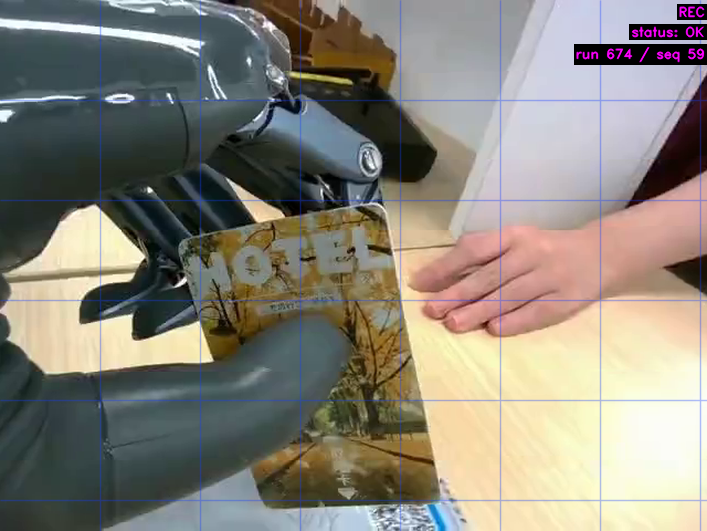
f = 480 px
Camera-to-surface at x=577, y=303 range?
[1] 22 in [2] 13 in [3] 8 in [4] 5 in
2
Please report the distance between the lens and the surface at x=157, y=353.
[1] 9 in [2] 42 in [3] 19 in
1
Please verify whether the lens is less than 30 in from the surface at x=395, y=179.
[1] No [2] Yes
2
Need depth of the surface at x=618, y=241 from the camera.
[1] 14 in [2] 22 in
1
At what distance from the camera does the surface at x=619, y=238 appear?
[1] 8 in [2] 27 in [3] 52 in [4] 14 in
4
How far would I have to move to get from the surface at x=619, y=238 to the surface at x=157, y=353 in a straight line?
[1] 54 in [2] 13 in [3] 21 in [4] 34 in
2
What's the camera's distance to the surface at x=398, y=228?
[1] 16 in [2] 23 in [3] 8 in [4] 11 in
1
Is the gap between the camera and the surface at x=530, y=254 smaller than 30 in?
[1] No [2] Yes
2
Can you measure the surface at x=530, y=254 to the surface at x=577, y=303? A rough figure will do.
2 in
